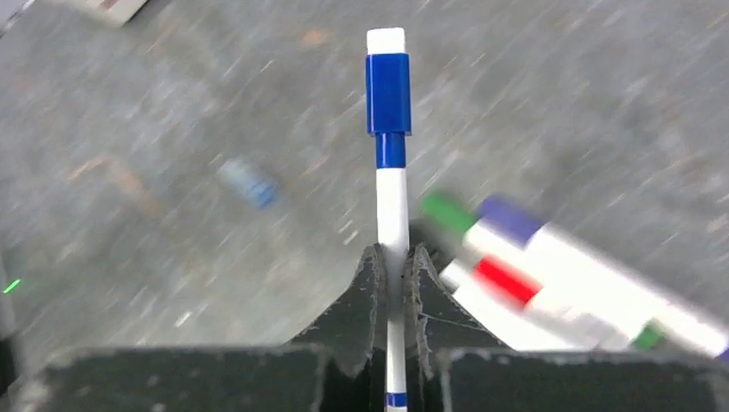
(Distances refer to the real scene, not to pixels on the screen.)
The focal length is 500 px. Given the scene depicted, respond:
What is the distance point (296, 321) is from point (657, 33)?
240 millimetres

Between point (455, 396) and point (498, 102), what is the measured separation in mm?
239

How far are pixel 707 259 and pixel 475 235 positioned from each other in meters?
0.100

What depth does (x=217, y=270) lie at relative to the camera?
32.4cm

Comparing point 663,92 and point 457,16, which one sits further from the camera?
point 457,16

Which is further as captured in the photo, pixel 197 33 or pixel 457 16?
pixel 197 33

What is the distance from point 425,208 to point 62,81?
36.5 cm

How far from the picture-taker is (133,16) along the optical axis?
0.415 metres

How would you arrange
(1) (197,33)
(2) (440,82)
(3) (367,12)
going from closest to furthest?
(2) (440,82) < (3) (367,12) < (1) (197,33)

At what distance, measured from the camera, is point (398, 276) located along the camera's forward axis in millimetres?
115

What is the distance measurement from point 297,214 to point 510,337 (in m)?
0.144

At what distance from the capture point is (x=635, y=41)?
22.5 centimetres

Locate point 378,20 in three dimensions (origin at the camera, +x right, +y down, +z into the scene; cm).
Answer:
(0.9, -11.3, 29.8)

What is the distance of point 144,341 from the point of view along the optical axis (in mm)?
344

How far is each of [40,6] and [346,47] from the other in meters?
0.356

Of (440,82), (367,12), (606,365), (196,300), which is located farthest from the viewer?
(196,300)

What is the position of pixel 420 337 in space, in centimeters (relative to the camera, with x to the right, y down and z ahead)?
(0.9, 2.2, 8.3)

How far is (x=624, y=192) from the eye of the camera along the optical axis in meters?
0.217

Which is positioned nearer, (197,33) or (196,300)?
(196,300)

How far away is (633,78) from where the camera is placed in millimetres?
223

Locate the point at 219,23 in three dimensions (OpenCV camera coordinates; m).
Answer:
(-0.104, -0.132, 0.365)

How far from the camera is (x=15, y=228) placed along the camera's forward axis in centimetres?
43.9

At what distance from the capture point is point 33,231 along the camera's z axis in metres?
0.427
